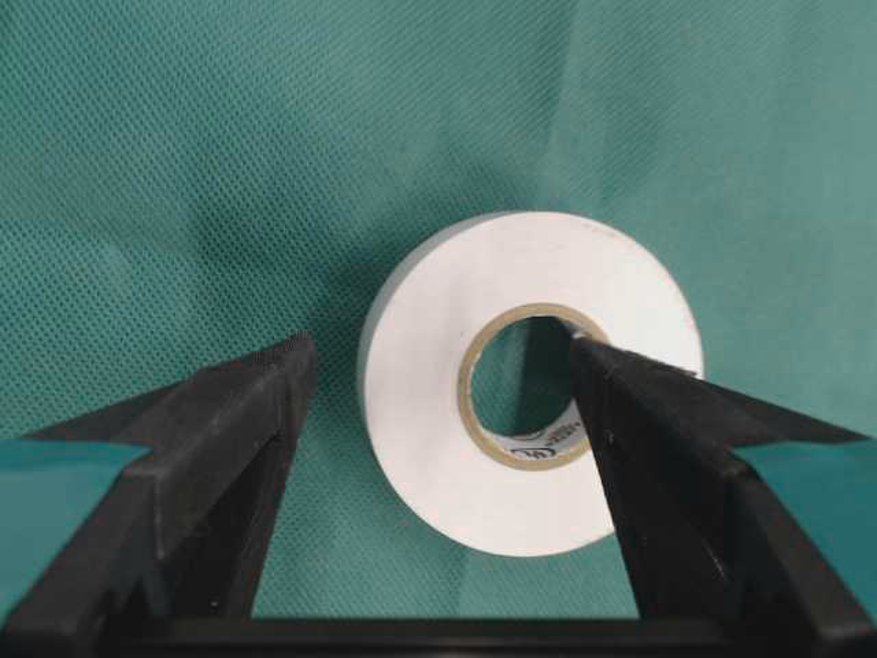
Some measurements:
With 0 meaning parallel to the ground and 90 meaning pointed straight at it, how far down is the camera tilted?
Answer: Roughly 76 deg.
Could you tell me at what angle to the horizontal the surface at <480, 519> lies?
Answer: Roughly 1 deg.
